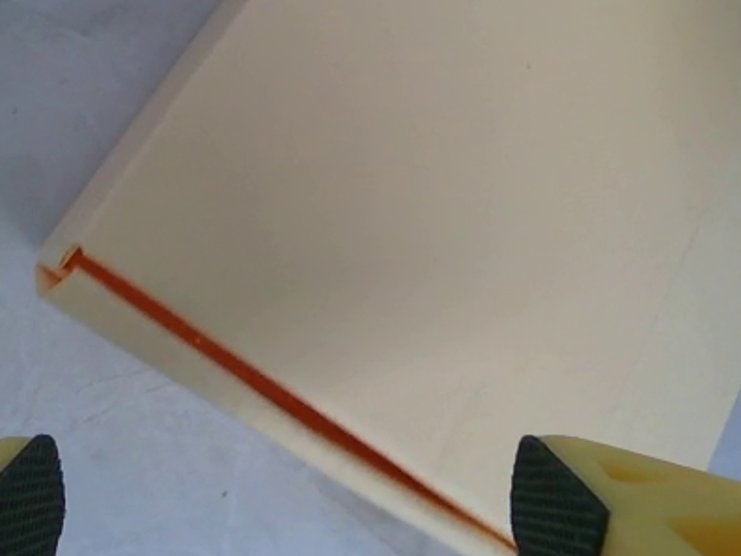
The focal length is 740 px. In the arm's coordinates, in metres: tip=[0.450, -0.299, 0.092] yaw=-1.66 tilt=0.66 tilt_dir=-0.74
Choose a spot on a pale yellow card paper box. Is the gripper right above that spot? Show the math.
Pale yellow card paper box: pixel (478, 172)
Spot straight below the gripper: (145, 381)
Error right in the image ≈ 0.053 m
Error up in the image ≈ 0.042 m
Image right, in the arm's axes = (cos(yaw), sin(yaw)) = (cos(-1.66), sin(-1.66)) = (-0.089, -0.996)
Image up, in the arm's axes = (-sin(yaw), cos(yaw)) = (0.996, -0.089)
Move = error right × image right + error up × image up = 0.053 × (-0.089, -0.996) + 0.042 × (0.996, -0.089) = (0.037, -0.057) m
Target = tip + move = (0.450, -0.299) + (0.037, -0.057) = (0.487, -0.356) m
Length of the move = √(0.037² + (-0.057)²) = 0.068 m
Lined up (within 0.02 m)? 0.068 ≥ 0.02, so no
